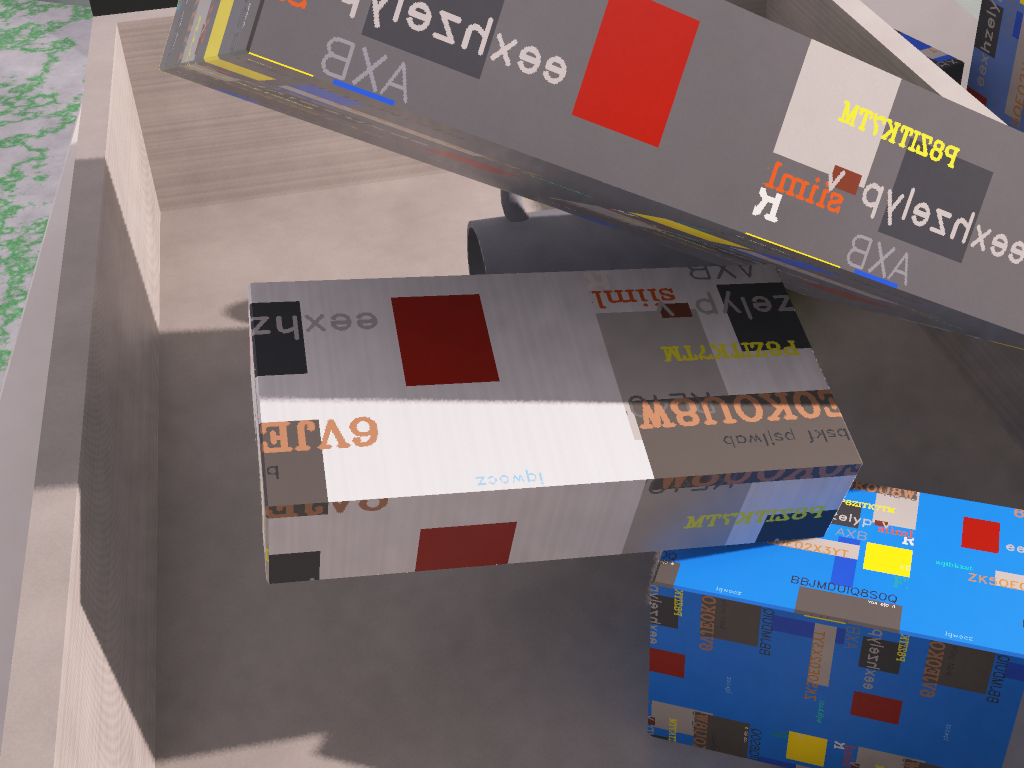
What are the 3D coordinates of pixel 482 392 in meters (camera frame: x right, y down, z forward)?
(-0.009, 0.003, 0.403)

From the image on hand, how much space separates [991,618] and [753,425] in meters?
0.092

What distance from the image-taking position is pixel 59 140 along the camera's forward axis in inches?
120.46

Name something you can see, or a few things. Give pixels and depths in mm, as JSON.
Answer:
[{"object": "box", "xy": [536, 418], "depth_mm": 398}]

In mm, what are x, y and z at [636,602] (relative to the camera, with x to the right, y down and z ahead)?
(49, 85, 517)

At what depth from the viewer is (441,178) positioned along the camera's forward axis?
0.806 m

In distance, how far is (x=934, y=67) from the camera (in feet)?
2.050

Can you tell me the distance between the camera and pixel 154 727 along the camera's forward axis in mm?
476

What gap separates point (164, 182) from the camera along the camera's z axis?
77.7 cm

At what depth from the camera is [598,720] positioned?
0.472 meters

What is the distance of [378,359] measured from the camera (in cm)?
40.6

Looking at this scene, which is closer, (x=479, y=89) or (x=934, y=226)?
(x=479, y=89)

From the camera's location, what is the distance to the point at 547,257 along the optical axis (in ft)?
1.998

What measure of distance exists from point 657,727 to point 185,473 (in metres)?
0.250

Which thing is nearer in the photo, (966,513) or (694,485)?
(694,485)

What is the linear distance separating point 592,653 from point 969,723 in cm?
14.1

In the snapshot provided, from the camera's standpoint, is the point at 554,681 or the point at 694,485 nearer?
the point at 694,485

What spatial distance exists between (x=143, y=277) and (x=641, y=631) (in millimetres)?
313
